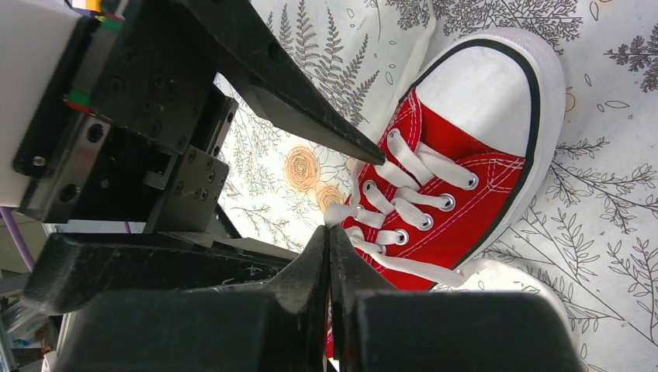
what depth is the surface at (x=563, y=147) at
18.0 cm
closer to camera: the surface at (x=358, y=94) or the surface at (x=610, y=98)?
The surface at (x=610, y=98)
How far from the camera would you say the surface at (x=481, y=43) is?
15.7 cm
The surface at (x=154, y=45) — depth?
10.5 cm
